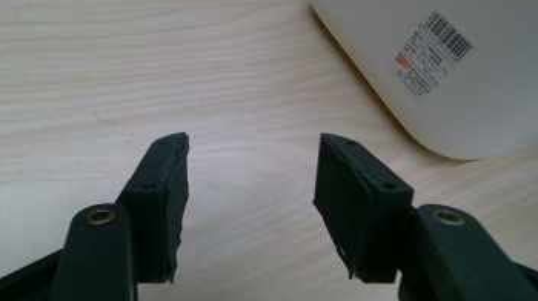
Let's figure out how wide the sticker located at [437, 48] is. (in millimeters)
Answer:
33
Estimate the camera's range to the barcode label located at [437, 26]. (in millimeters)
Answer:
149
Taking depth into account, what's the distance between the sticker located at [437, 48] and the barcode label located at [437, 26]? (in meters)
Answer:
0.009
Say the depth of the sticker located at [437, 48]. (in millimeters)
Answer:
151
